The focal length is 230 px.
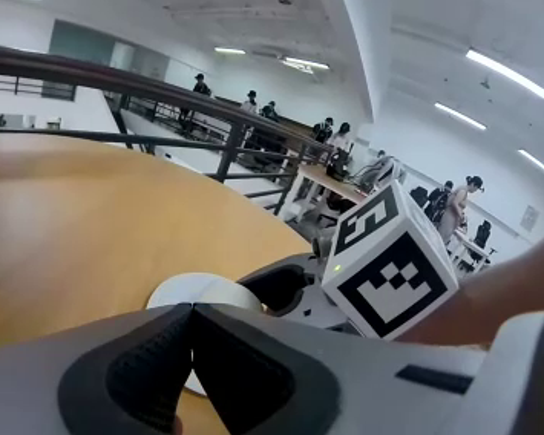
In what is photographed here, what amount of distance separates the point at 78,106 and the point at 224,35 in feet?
14.213

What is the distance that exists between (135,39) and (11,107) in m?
3.657

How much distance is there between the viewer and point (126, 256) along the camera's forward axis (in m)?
0.259

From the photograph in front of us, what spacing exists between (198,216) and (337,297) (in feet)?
1.156

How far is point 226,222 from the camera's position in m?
0.476

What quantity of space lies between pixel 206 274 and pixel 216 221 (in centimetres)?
18.0

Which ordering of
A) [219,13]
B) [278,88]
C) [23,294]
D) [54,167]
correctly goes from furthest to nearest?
[278,88]
[219,13]
[54,167]
[23,294]

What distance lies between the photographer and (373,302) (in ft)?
0.462

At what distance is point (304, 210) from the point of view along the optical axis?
9.942 feet

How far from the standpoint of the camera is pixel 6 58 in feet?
0.745

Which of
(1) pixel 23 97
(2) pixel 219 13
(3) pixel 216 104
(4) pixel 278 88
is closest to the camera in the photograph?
(3) pixel 216 104

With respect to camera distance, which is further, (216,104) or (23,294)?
(216,104)

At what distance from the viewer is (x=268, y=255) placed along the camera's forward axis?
0.441 metres

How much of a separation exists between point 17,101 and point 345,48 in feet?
20.364

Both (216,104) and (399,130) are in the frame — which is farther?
(399,130)

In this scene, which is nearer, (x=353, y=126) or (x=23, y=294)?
(x=23, y=294)

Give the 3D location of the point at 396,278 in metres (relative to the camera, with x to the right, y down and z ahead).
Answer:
(0.071, 0.034, 0.134)

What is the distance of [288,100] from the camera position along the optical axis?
600.5 cm

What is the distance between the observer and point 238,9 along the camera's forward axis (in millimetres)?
3943

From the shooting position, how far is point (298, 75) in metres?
5.747

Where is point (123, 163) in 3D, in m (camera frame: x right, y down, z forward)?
(-0.375, -0.139, 0.497)

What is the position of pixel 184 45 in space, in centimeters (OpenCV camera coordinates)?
(-222.6, -509.5, 536.2)

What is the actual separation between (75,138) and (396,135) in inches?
274.10
